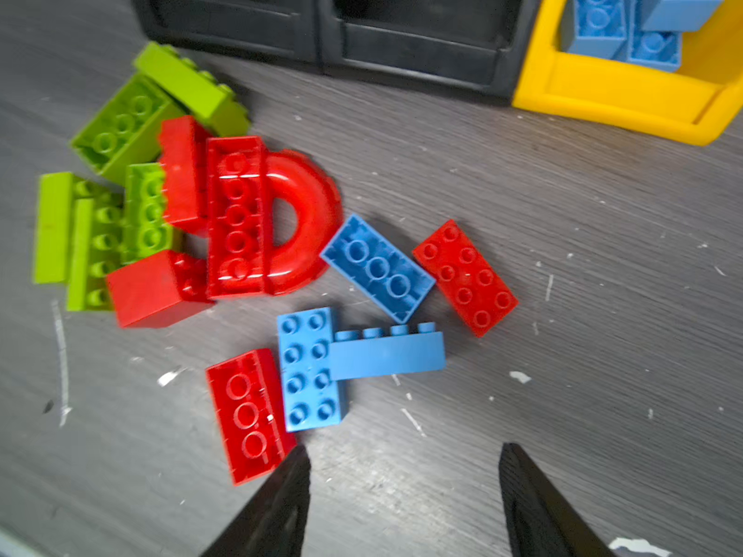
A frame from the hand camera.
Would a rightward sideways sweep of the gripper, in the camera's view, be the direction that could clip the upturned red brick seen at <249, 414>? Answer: No.
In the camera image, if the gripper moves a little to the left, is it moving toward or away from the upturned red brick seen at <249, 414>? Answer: Toward.
